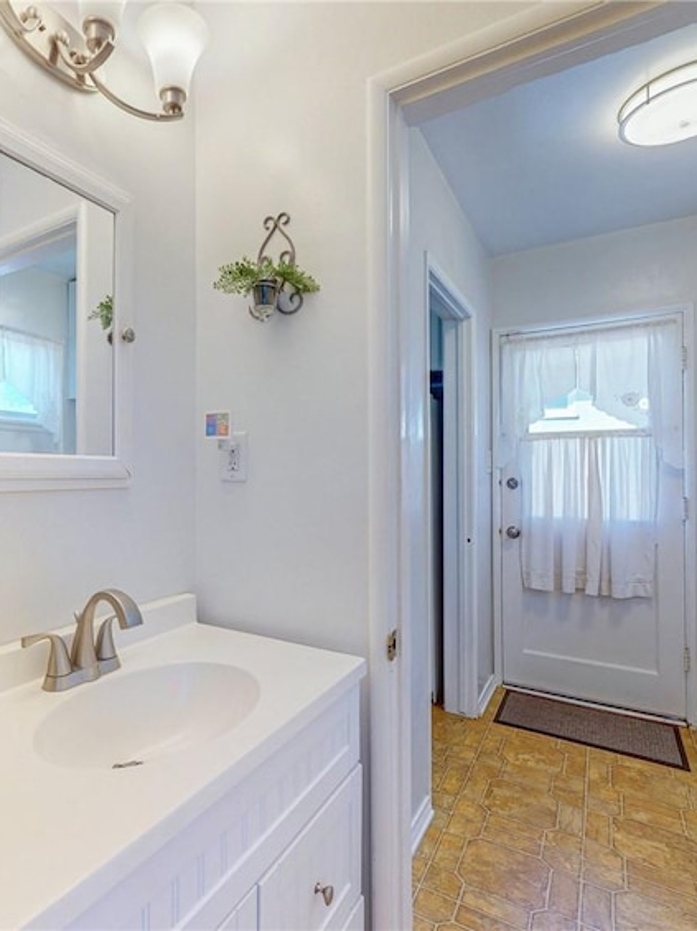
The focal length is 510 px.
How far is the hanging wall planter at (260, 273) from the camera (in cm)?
122.5
